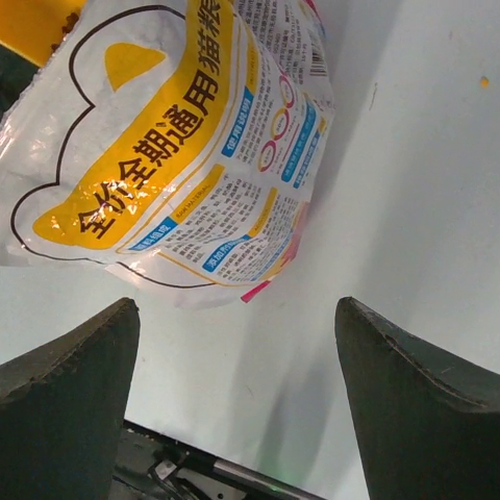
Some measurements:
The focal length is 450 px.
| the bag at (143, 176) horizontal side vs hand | Left |
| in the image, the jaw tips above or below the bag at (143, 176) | Below |
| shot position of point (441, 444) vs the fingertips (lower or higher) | Lower |
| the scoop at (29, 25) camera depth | 22.7 cm |
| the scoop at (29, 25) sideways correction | Left 10.5 cm |
